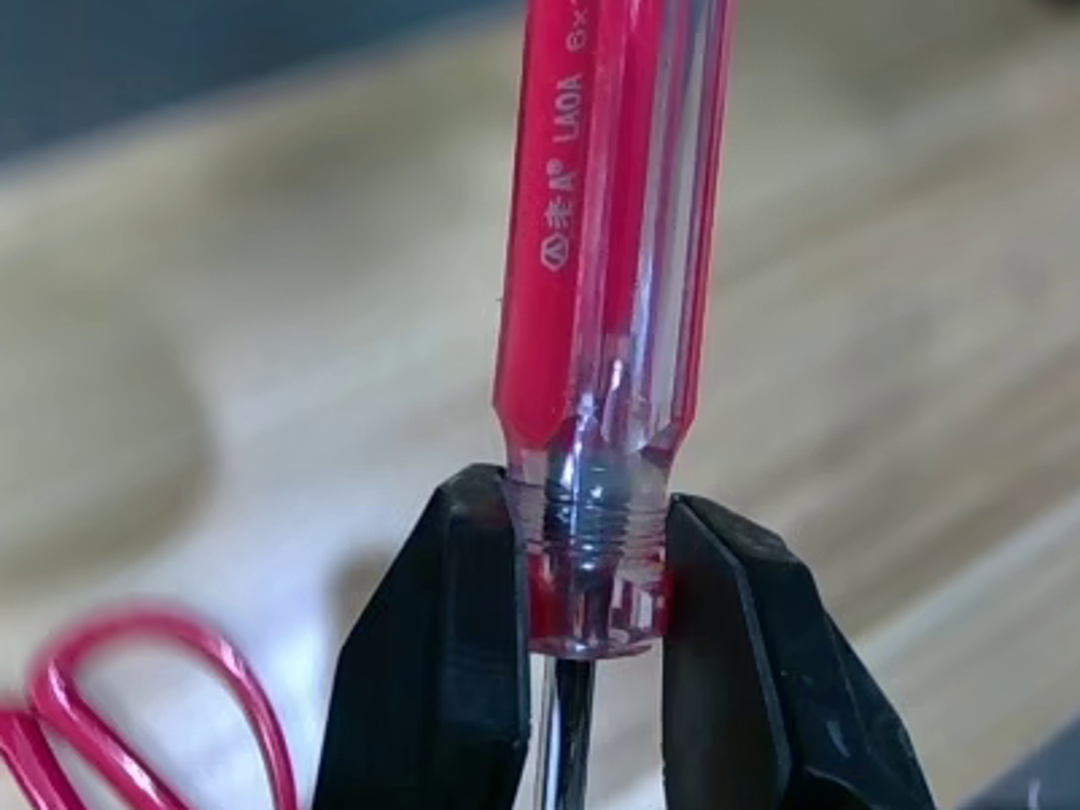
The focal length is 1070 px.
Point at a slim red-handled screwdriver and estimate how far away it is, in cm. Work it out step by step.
Pixel: (607, 168)
Endpoints: (505, 317), (698, 334)
Span in the image = sqrt((698 - 505)^2 + (334 - 317)^2) = 194 px
True span: about 2.2 cm
Depth = focal length * true span / span in the image = 1070 * 2.2 / 194 = 12.1 cm
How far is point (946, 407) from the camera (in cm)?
33.7
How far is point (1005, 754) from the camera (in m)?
0.30
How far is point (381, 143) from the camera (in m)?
0.34
